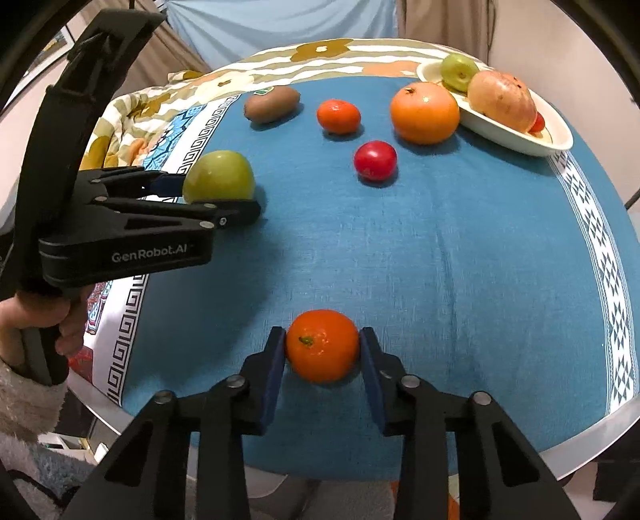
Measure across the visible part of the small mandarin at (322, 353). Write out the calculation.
Physical size ≈ 3.6 cm
Edge pixels: (322, 309), (322, 384)
Size in pixels = 384 - 309 = 75 px
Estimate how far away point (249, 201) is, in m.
0.150
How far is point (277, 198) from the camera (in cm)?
18.1
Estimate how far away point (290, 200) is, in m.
0.177
